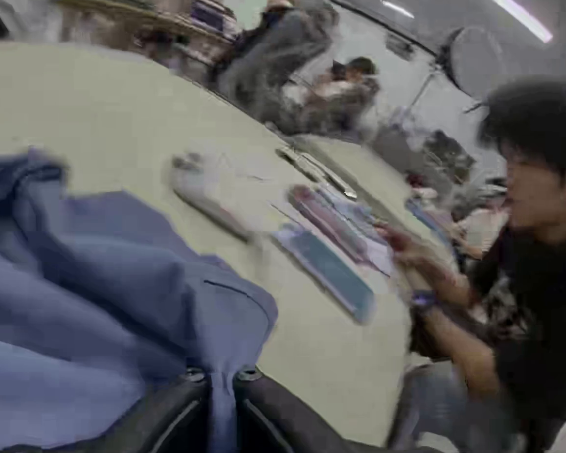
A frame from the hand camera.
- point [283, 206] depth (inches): 16
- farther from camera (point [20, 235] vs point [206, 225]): point [206, 225]
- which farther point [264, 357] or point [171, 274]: point [264, 357]
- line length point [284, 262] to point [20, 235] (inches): 10
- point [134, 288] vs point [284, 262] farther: point [284, 262]
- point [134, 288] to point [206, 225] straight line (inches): 6
